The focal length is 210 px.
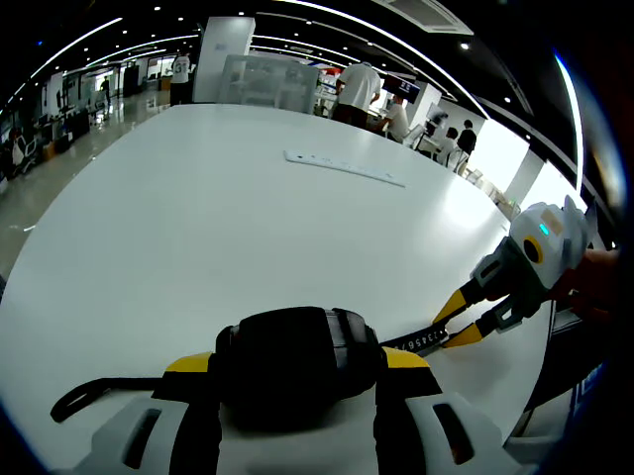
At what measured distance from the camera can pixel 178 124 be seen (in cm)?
40.7

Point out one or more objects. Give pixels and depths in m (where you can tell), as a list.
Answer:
- tape measure [298,367]: 0.072 m
- black strap [90,397]

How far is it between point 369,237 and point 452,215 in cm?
31.5

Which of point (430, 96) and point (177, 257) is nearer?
point (177, 257)

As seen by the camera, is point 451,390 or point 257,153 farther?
point 257,153

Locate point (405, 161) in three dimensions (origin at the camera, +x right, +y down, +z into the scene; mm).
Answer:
(326, -287, 583)

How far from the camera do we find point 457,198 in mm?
520

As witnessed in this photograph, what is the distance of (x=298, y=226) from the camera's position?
0.772 ft

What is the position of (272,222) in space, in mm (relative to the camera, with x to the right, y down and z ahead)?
(-35, -31, 229)

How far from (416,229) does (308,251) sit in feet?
0.66

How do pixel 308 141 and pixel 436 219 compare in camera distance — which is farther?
pixel 308 141

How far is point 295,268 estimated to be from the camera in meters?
0.20

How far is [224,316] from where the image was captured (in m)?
0.15

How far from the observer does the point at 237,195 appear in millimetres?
247

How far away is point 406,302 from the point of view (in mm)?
198

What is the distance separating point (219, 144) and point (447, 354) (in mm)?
476

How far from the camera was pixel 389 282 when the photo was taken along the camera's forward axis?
0.21 metres

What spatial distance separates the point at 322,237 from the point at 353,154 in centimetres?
32.9
